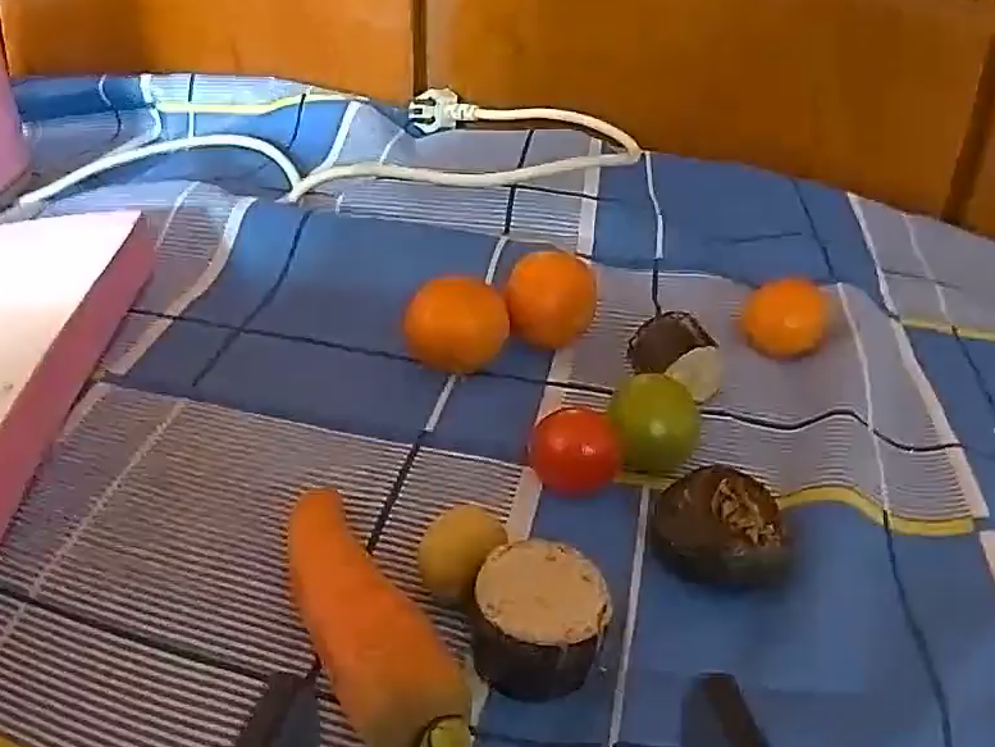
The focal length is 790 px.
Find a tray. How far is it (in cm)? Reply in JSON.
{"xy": [30, 455], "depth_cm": 23.4}
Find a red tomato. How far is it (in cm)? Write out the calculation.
Pixel: (576, 451)
Edges: (554, 411), (595, 493)
Apparent size = sqrt((595 - 554)^2 + (493 - 411)^2) = 92 px
Actual size ≈ 2.9 cm
Distance = focal length * actual size / apparent size = 790 * 2.9 / 92 = 24.9 cm
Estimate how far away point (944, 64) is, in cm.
41.4
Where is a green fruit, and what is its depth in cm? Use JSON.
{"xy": [653, 423], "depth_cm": 25.4}
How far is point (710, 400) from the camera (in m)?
0.303
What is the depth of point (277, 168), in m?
0.455
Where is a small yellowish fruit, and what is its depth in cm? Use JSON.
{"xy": [461, 551], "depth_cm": 21.2}
